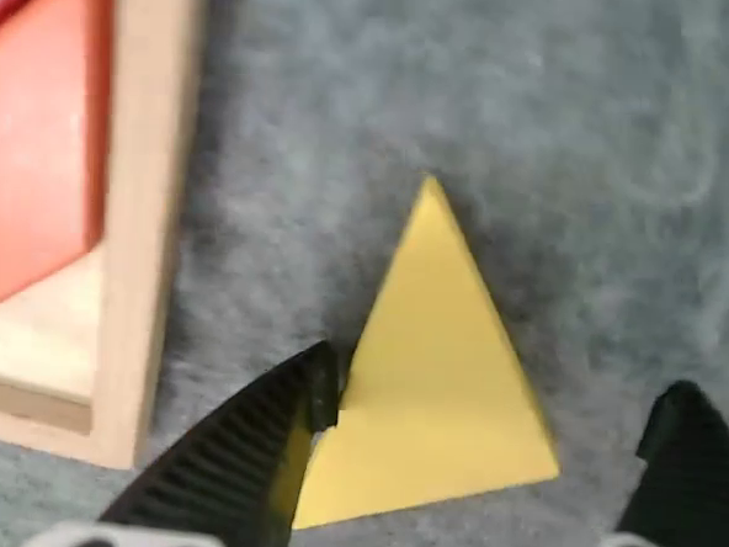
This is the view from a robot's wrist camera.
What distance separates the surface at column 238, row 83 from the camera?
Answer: 9.4cm.
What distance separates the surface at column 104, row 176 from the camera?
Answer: 9.6cm.
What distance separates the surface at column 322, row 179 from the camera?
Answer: 10.1cm.
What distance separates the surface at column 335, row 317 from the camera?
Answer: 11.6cm.
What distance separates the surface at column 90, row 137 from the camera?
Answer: 9.1cm.
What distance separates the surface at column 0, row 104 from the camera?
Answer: 8.9cm.
